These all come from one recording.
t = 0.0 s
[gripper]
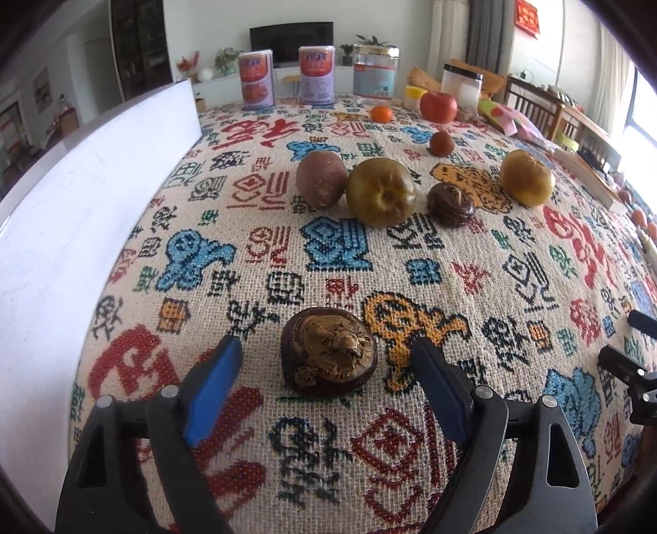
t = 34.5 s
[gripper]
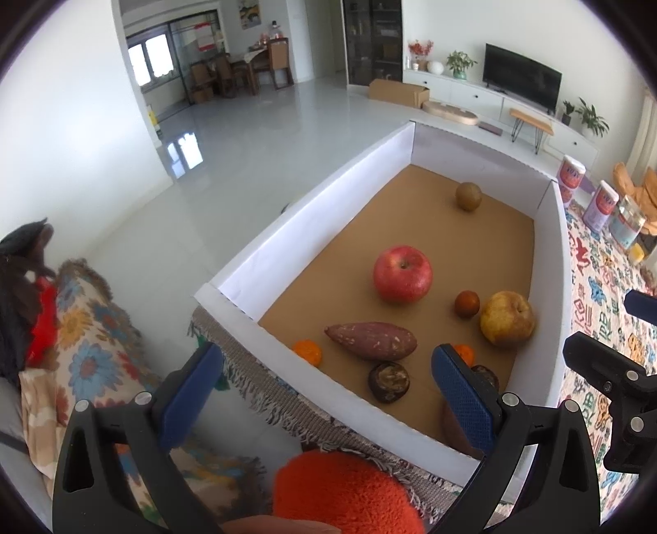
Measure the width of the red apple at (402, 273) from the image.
2.4 inches

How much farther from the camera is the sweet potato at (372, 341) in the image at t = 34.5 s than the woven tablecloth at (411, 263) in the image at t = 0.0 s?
2.4 inches

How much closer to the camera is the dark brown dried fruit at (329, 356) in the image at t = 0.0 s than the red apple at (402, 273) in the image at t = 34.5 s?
5.7 inches

